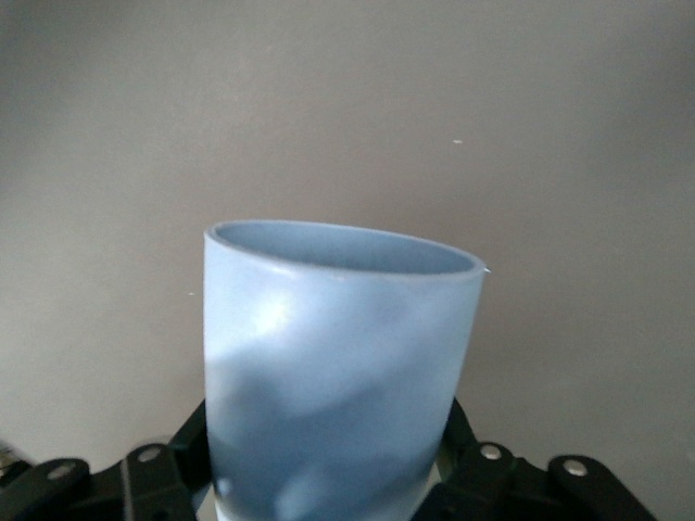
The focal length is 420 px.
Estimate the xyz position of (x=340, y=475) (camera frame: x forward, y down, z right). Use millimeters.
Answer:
(105, 54, -3)

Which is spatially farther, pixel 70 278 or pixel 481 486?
pixel 70 278

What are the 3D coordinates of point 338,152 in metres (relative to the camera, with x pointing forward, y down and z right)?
(0.445, -0.116, -0.013)

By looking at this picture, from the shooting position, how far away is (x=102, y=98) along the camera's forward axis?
1.564 ft

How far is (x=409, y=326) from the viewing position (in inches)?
3.68

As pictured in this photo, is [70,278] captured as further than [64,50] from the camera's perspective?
Yes

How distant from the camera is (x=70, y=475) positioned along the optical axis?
0.329 ft

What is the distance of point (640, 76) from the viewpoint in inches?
13.64

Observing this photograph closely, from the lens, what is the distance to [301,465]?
0.103 m

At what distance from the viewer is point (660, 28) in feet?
1.073

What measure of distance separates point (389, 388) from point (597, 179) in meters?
0.390

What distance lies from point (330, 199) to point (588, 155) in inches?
10.25

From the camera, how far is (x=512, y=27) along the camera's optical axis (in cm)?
34.9

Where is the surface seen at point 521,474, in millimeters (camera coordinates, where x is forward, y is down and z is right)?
(106, 54, 43)

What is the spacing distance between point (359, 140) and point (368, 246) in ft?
0.957

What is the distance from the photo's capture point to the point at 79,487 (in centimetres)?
10.2

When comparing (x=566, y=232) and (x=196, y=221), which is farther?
(x=196, y=221)

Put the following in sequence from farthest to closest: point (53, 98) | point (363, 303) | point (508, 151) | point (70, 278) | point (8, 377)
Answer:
point (8, 377)
point (70, 278)
point (53, 98)
point (508, 151)
point (363, 303)

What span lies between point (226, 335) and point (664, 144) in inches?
16.72

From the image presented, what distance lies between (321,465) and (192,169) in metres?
0.464

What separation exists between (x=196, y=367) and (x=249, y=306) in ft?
2.198

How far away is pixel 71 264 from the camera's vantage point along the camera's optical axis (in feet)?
2.098

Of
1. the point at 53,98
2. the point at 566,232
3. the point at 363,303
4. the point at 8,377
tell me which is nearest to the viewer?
the point at 363,303
